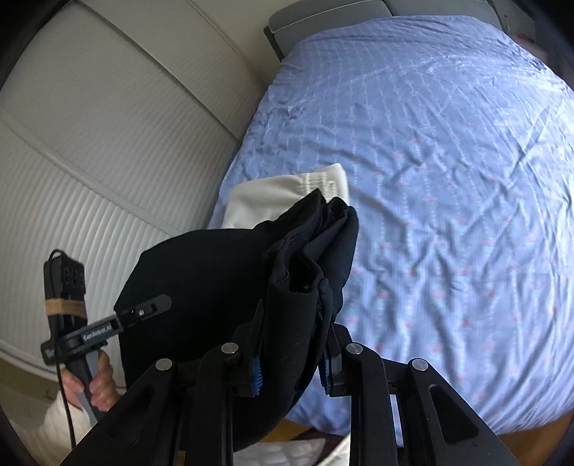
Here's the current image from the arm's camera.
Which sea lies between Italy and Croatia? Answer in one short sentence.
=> The Adriatic Sea lies between Italy and Croatia.
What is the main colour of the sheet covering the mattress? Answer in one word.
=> Blue
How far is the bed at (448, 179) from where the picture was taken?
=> 349 mm
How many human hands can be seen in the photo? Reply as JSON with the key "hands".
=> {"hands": 1}
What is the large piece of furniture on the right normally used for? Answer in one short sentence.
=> It is normally used for sleeping or resting on.
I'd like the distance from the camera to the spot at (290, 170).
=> 600 mm
